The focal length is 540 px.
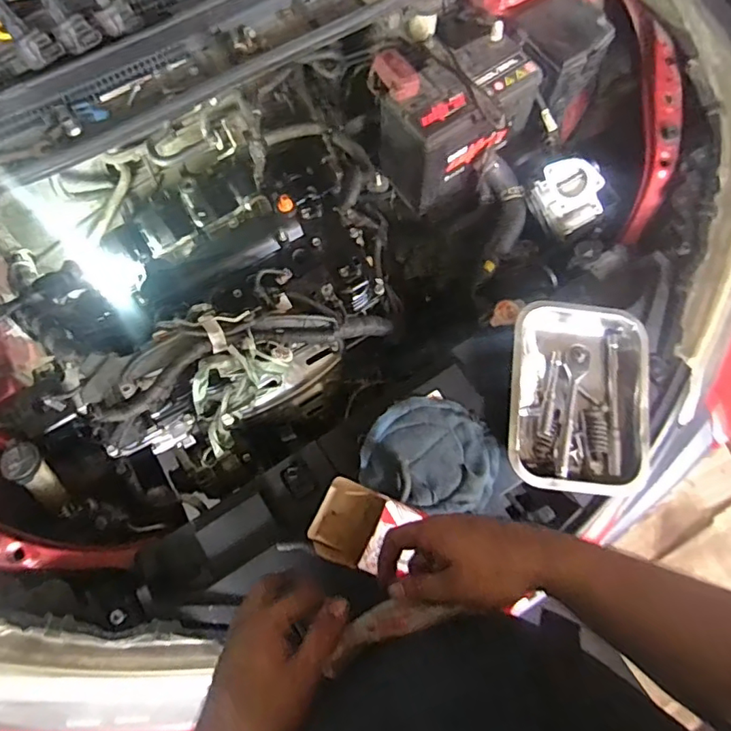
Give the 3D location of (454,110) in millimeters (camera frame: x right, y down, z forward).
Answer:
(138, -396, 840)

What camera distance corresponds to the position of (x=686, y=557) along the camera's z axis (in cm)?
160.4

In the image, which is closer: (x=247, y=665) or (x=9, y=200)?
(x=247, y=665)

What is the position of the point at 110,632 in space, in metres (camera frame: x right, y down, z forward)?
(-0.315, 0.330, 0.668)

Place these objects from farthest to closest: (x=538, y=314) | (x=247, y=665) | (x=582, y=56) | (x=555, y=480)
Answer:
1. (x=582, y=56)
2. (x=538, y=314)
3. (x=555, y=480)
4. (x=247, y=665)

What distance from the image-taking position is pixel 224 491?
922 mm

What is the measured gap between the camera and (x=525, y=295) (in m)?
0.857

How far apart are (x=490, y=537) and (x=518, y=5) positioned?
0.950 m

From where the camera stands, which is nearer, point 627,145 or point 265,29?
point 265,29

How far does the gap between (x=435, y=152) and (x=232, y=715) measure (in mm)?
797

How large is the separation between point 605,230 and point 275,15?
0.621m

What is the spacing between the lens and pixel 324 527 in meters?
0.700

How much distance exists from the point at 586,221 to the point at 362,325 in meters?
0.439

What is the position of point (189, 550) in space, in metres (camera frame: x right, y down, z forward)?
(-0.248, 0.261, 0.762)

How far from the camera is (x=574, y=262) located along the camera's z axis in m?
0.873

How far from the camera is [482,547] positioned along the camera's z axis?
39.2 centimetres

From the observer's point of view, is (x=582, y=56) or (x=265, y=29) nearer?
(x=265, y=29)

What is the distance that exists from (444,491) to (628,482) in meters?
0.246

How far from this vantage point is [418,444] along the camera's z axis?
745mm

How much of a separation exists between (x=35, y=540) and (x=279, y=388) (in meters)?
0.397

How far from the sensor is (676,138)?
0.861m

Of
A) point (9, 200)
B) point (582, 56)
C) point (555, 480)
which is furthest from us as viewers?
point (9, 200)

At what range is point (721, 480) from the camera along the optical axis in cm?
164.4
